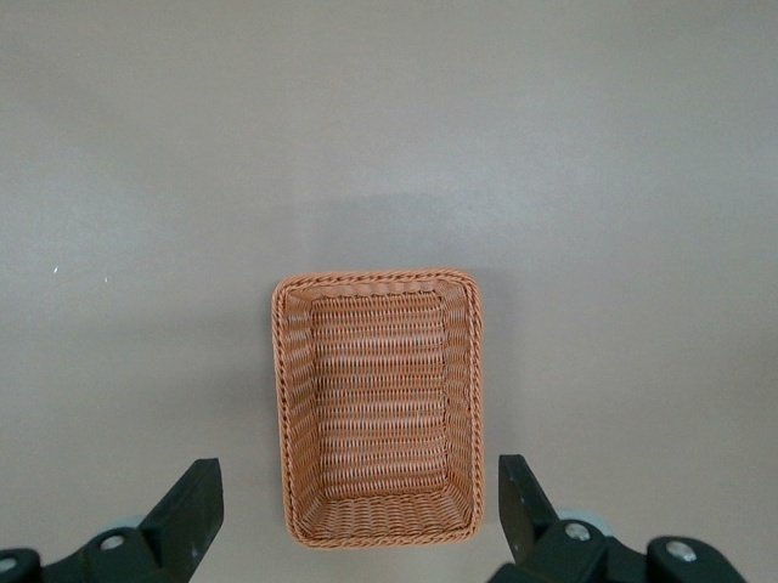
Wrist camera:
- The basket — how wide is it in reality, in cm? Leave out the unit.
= 24.0
